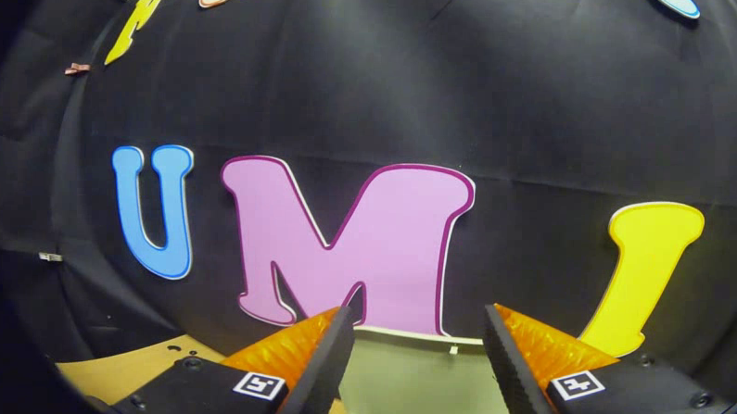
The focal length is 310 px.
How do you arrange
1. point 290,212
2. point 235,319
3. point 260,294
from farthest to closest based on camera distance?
point 235,319 > point 260,294 > point 290,212

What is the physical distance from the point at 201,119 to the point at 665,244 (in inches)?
26.68

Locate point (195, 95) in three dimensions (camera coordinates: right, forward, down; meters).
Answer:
(-0.307, 0.413, -0.201)

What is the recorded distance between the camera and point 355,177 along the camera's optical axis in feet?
1.091

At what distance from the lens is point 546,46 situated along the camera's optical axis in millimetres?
240

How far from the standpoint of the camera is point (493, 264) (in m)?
0.296

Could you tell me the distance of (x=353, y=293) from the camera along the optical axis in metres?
0.359

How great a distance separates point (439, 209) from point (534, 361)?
0.231 meters

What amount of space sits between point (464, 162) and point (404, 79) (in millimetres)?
127

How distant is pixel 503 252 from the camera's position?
0.290 metres

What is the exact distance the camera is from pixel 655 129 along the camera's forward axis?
0.201 m

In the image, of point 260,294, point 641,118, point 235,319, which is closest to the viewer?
point 641,118

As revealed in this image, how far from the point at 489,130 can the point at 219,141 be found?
0.376 m

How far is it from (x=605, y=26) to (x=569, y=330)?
0.438m

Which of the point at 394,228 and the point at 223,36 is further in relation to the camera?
the point at 223,36

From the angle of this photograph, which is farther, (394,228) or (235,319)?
(235,319)

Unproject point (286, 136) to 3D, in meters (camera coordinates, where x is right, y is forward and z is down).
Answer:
(-0.106, 0.359, -0.098)

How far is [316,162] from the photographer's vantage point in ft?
1.141

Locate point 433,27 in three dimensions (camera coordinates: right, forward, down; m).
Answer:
(0.068, 0.285, -0.240)

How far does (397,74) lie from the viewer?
304mm

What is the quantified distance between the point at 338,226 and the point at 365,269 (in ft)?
0.217

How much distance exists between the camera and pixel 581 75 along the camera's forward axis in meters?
0.230

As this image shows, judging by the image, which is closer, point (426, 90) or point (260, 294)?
point (426, 90)
